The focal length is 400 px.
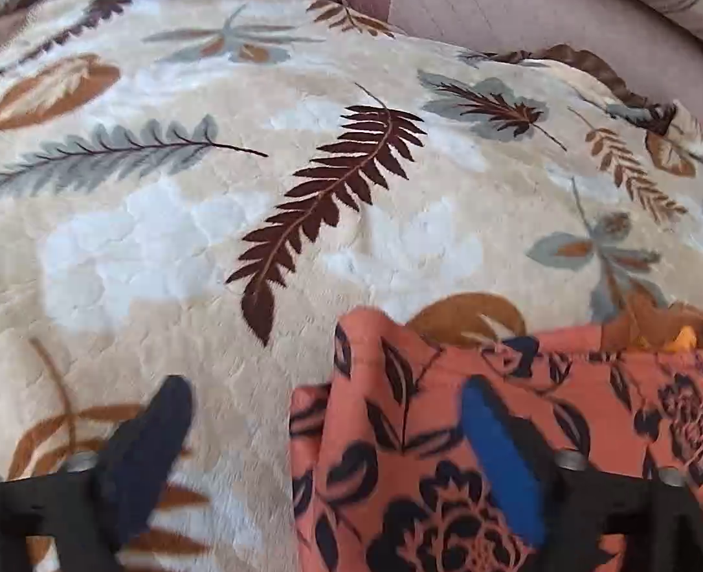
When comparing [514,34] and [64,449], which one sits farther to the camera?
[514,34]

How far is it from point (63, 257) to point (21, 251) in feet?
0.099

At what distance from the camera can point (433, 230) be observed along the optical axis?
0.231m

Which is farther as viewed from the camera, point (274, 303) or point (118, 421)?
point (274, 303)

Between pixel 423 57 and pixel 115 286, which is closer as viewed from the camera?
pixel 115 286

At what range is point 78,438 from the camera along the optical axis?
0.393 feet

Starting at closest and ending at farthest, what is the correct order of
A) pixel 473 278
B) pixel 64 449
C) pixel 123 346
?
pixel 64 449 → pixel 123 346 → pixel 473 278

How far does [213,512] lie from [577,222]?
0.297m

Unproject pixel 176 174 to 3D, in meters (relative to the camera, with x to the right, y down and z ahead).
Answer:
(-0.102, -0.065, 0.211)

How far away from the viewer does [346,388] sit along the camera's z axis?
4.98 inches

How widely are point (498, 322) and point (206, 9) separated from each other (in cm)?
41.9

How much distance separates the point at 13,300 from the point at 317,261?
0.160m

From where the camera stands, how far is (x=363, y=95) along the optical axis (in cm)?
29.4

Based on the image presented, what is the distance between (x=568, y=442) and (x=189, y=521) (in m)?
0.154

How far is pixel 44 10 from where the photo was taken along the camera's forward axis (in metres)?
0.296

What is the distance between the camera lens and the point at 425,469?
12.8 centimetres

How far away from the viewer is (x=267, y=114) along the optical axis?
0.253 m

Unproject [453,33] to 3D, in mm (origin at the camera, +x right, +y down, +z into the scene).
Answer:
(140, -328, 434)

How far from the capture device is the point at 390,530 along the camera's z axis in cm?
11.0

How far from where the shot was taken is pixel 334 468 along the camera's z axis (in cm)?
11.3

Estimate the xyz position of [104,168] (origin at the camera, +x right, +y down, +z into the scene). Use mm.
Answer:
(-151, -72, 203)

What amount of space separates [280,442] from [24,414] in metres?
0.110

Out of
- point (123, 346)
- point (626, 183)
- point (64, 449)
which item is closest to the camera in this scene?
point (64, 449)
